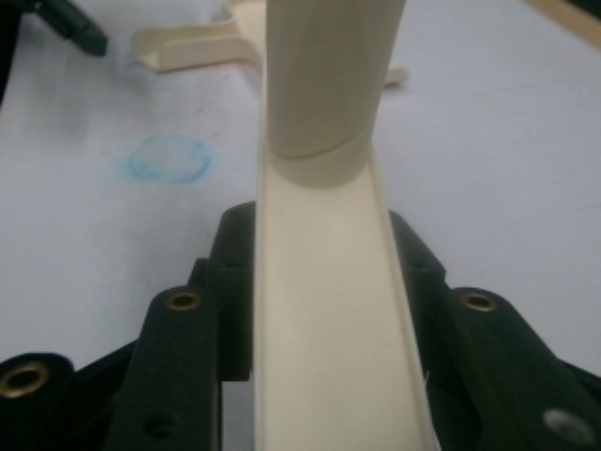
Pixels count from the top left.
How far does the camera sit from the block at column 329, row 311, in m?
About 0.076 m
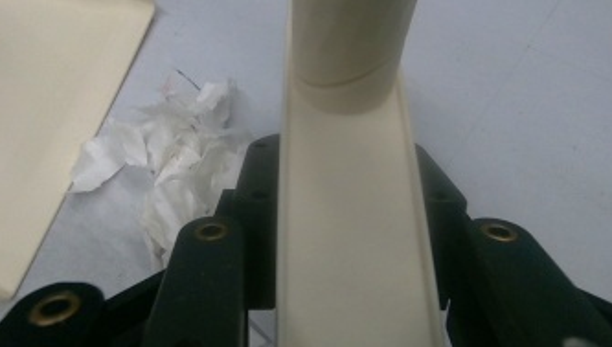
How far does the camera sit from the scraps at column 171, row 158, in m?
About 0.169 m
